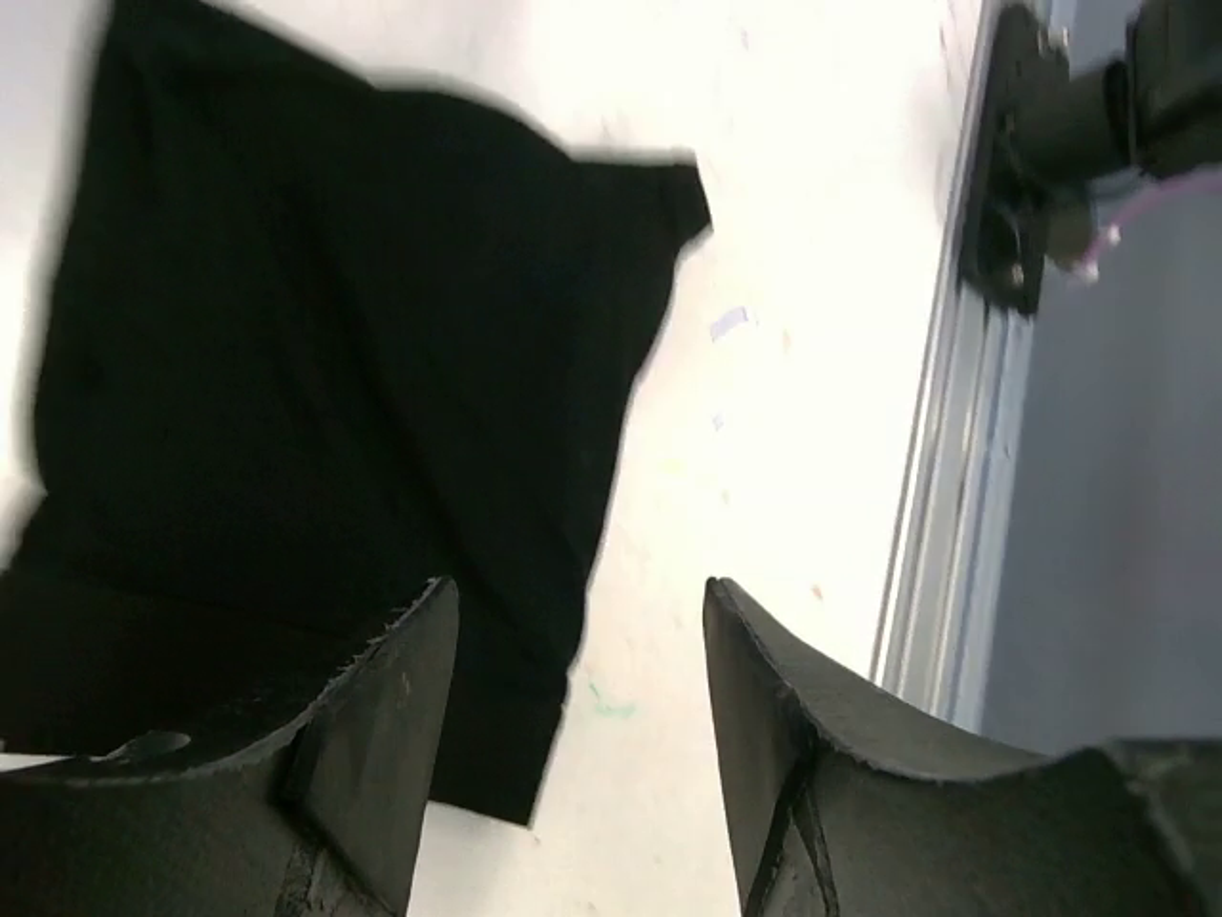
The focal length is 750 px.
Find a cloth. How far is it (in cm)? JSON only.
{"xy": [354, 323], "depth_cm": 22.3}
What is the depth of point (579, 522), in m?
0.260
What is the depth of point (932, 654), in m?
0.386
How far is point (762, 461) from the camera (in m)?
0.330
